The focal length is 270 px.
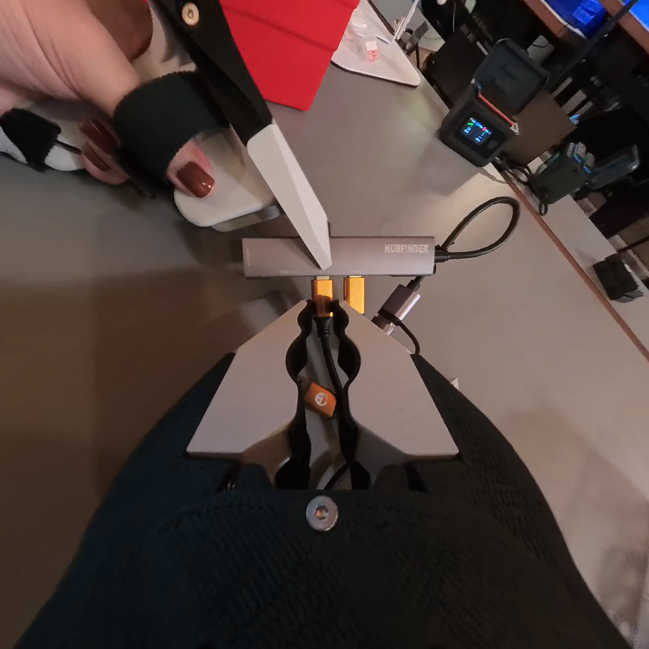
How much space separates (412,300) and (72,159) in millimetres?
188

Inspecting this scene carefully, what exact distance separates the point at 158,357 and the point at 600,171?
1.841 feet

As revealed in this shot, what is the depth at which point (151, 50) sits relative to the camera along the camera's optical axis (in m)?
0.111

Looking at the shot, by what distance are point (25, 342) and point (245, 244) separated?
0.100 meters

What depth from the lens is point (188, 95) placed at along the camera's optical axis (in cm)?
10.2

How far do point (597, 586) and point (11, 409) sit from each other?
33.8cm

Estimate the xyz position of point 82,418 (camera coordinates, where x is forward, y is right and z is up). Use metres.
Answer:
(0.112, -0.099, -0.039)

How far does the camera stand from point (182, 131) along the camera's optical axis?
0.104m

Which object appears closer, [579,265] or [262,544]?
[262,544]

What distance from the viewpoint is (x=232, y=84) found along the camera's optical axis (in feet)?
0.321

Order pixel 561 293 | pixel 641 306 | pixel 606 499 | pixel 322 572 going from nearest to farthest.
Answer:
pixel 322 572, pixel 606 499, pixel 561 293, pixel 641 306

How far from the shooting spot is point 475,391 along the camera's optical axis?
7.99 inches

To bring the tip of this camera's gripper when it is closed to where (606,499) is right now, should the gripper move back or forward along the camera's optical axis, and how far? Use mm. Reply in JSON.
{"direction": "forward", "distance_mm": 60}

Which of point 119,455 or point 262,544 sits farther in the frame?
point 119,455

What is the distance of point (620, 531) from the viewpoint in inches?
8.10

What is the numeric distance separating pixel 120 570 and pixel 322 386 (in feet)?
0.382

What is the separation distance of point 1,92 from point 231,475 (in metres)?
0.171

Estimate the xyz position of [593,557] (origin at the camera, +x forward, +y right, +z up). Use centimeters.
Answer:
(18.6, 18.4, -16.0)

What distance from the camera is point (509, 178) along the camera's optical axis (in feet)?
1.268

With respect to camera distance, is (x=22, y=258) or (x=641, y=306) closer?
(x=22, y=258)

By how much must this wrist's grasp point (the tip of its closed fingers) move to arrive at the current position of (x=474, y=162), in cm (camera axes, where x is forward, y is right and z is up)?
(19.8, 19.4, 19.5)

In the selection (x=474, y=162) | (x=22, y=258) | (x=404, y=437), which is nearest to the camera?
(x=404, y=437)

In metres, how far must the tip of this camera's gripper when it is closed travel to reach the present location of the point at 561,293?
0.319

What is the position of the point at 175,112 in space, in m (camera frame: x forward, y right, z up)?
(0.102, -0.056, 0.079)

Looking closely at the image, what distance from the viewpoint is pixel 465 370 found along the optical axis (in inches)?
8.17

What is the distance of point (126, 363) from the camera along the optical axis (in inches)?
4.91

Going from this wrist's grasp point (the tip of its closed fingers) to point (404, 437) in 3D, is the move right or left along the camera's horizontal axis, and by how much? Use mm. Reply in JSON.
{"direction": "right", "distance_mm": 20}
